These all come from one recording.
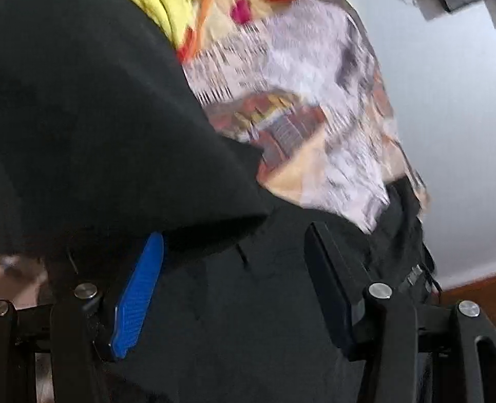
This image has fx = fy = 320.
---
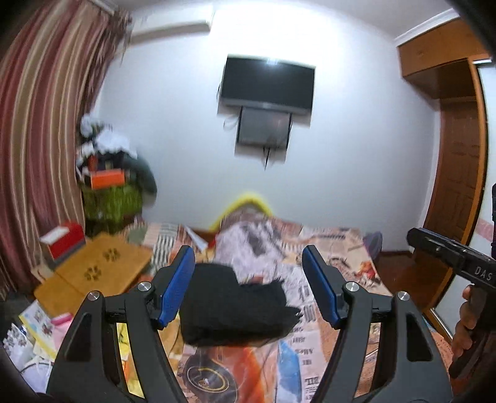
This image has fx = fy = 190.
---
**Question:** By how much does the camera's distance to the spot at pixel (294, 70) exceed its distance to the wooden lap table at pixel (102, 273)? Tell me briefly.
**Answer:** 72.4 cm farther.

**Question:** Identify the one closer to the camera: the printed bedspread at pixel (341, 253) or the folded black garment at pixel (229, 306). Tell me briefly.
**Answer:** The folded black garment is closer.

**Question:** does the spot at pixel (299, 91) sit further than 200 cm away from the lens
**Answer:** No.

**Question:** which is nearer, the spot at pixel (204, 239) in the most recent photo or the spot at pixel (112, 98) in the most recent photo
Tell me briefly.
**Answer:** That's the spot at pixel (204, 239) in the most recent photo.

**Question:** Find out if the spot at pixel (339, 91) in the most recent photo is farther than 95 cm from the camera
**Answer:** Yes.

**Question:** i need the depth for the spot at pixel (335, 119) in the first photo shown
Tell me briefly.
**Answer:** Maybe 52.4 cm.

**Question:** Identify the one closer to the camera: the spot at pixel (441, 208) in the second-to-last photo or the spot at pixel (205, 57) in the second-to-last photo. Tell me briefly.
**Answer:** The closer one is the spot at pixel (205, 57) in the second-to-last photo.

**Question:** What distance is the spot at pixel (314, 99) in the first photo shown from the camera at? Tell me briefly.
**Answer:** Maybe 49.4 cm.

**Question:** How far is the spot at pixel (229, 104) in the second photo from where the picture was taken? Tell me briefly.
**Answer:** It's roughly 132.7 cm from the lens.

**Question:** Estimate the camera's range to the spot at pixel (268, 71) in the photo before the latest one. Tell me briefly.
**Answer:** I'd estimate 44.3 cm.

